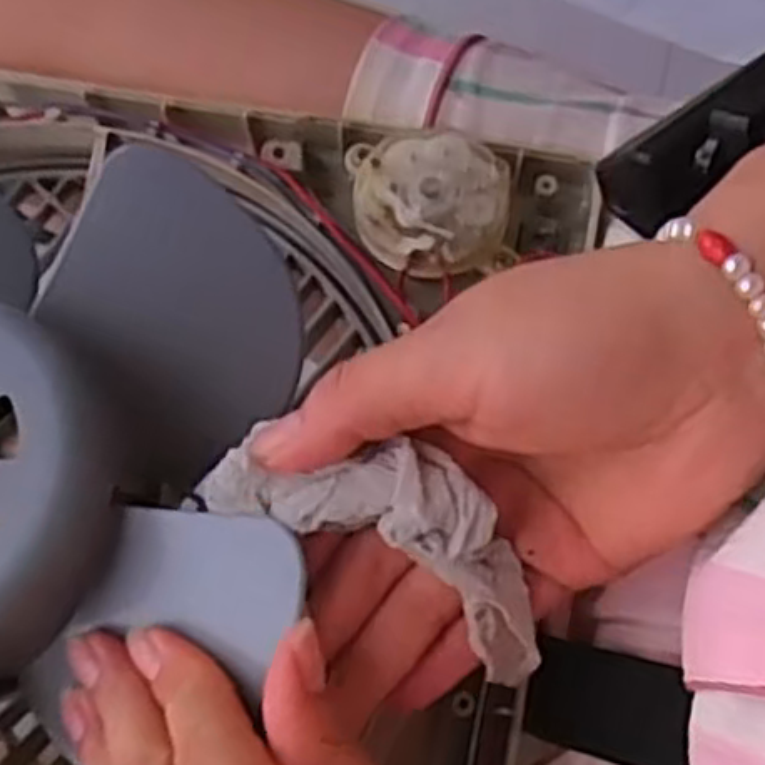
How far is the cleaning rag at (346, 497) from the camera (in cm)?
27.8
